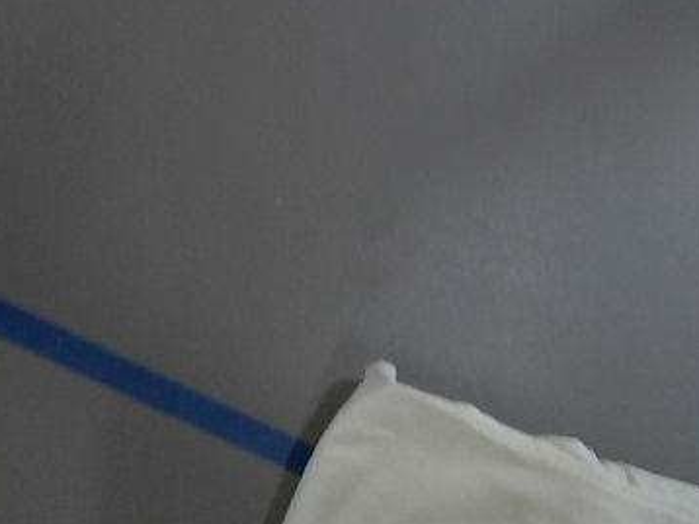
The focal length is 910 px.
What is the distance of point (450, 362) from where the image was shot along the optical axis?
32.7 cm

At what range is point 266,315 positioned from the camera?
306mm

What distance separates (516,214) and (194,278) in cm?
13.4

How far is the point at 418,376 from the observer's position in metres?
0.320

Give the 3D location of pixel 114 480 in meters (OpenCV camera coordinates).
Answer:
(-0.069, 0.064, 0.272)

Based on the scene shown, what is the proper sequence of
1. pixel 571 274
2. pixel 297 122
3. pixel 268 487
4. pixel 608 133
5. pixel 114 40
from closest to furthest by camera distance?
pixel 268 487, pixel 114 40, pixel 297 122, pixel 571 274, pixel 608 133

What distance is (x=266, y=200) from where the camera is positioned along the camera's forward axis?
1.043ft

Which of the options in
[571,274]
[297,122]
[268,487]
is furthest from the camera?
[571,274]

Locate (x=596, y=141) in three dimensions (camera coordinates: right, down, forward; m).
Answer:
(0.108, -0.052, 0.390)

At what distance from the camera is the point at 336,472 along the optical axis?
0.971ft

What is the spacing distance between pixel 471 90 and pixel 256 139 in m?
0.098

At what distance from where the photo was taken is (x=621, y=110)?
0.402 m

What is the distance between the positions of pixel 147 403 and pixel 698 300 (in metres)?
0.241

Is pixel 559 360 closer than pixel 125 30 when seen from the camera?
No

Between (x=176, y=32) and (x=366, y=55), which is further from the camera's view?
(x=366, y=55)

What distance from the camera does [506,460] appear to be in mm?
322

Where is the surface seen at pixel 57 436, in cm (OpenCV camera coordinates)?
(-8.4, 5.1, 26.9)

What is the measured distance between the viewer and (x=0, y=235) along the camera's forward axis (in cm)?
27.9

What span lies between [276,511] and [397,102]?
160 millimetres

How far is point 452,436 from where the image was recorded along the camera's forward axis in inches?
12.42

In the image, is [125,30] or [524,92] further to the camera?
[524,92]

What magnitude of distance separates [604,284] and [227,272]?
15.9 centimetres

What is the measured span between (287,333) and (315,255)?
3.0 centimetres
